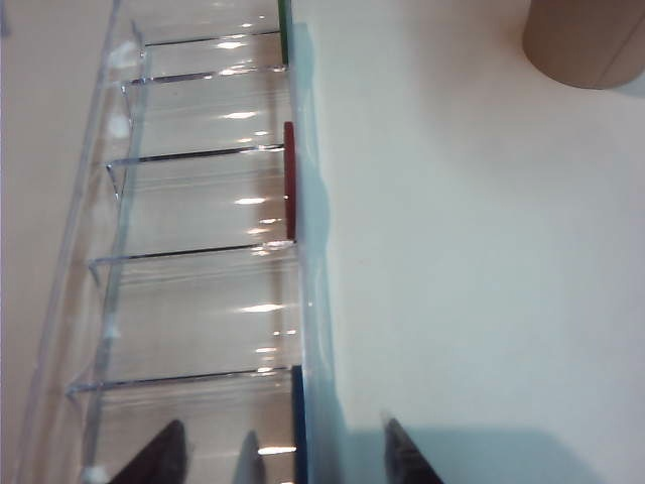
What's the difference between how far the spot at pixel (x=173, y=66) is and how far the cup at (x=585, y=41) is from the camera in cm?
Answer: 3.5
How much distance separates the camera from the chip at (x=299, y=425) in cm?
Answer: 13.9
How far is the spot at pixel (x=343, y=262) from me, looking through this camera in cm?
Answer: 16.3
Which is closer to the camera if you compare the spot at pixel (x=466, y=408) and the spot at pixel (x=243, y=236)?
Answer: spot at pixel (x=466, y=408)
